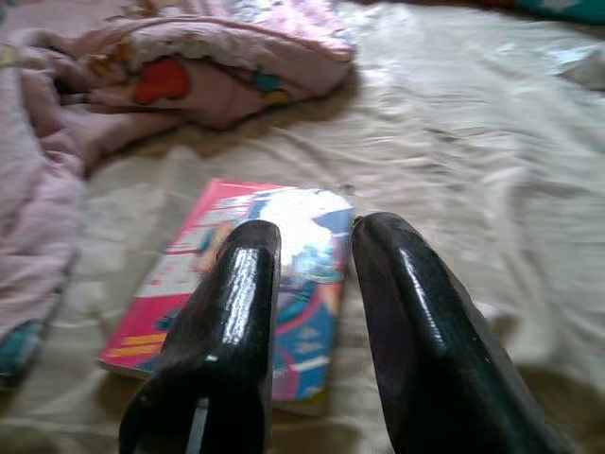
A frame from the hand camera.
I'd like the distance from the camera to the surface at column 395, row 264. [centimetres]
Estimated at 7.1 cm.
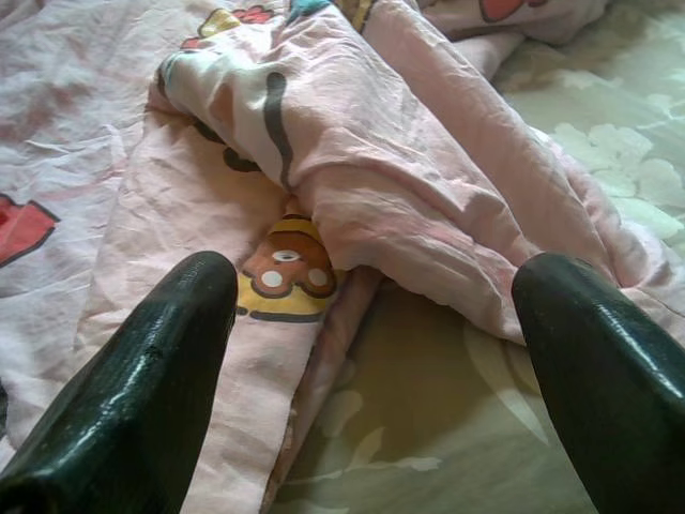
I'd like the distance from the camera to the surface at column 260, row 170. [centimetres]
Estimated at 27.9 cm.
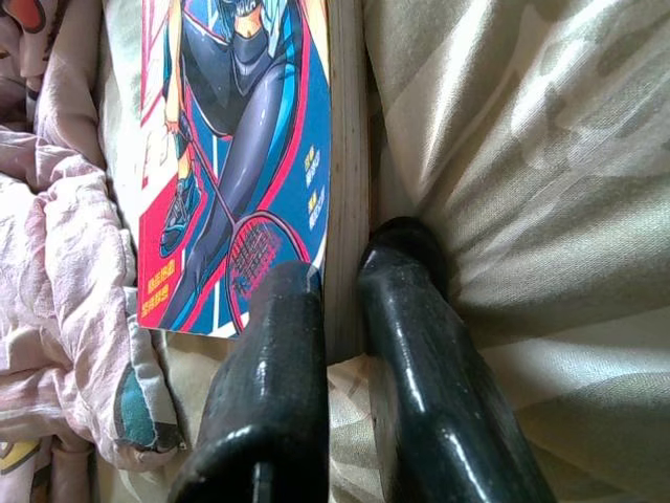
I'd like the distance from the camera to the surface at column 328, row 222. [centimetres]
Estimated at 9.4 cm.
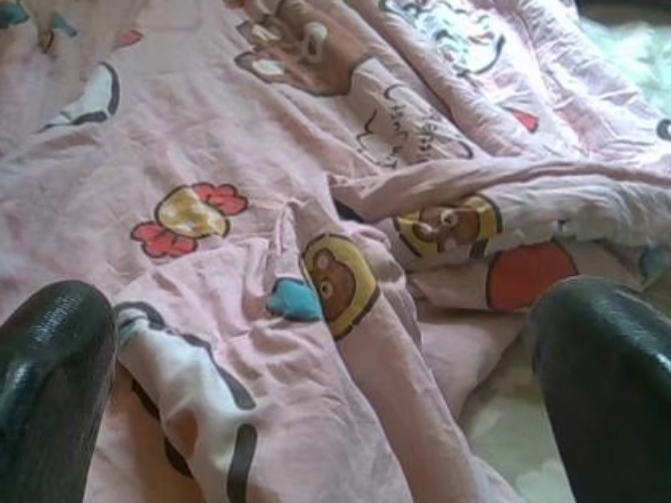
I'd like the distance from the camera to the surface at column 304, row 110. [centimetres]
Estimated at 70.4 cm.
